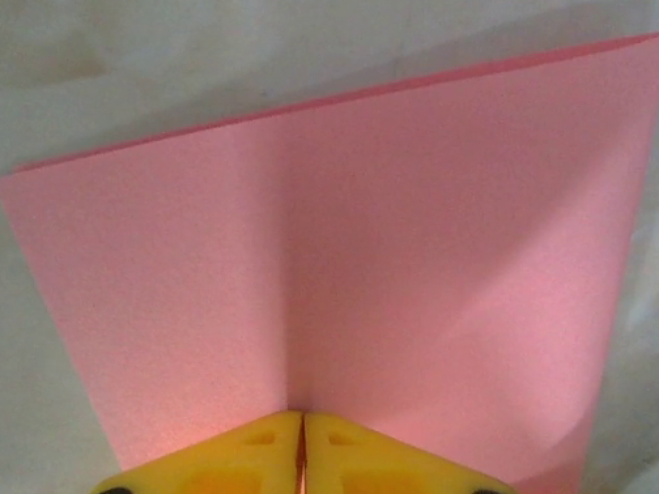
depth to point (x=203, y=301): 2.9 inches
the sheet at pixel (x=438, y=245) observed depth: 3.3 inches
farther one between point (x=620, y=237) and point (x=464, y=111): Point (x=620, y=237)
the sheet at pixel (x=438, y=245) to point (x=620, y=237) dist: 1.6 inches
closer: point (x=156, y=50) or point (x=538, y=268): Point (x=156, y=50)
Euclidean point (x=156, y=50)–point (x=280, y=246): 1.2 inches
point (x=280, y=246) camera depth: 2.9 inches
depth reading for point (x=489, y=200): 3.3 inches
